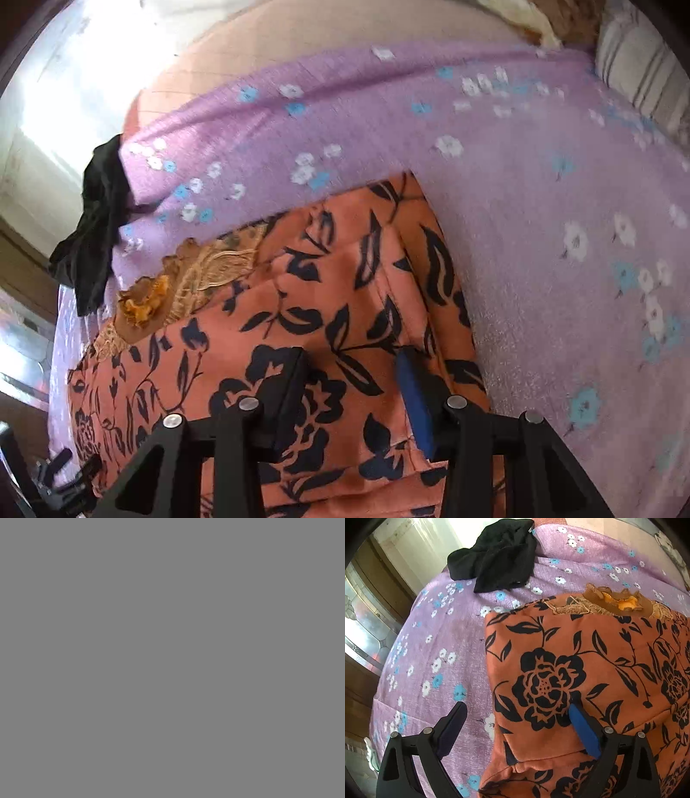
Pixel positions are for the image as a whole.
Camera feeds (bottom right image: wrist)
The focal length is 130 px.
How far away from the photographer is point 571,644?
0.121 metres

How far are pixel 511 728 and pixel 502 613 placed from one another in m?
0.133

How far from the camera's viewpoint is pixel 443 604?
0.921 ft

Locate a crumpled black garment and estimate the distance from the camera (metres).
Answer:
(495,556), 0.222 metres

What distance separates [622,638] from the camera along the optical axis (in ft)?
0.366

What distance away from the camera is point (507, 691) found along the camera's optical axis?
0.370 ft

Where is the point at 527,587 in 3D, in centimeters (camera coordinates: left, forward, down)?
(-2.1, 22.1, -15.0)

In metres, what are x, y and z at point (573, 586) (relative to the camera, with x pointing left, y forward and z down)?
(-0.105, 0.195, -0.147)

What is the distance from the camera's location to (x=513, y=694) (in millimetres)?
111

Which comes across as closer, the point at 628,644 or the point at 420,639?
the point at 628,644

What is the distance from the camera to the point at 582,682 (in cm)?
10.2

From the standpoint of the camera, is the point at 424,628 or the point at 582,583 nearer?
the point at 582,583

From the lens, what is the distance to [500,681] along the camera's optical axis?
0.117m

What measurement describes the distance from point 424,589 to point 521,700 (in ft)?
2.018

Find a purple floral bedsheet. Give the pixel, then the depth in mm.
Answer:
(435, 638), 225 mm

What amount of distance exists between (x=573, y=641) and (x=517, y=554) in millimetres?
292

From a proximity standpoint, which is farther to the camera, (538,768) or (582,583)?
(582,583)

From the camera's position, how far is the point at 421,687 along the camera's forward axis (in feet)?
0.583

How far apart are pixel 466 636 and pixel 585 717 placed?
0.637 ft
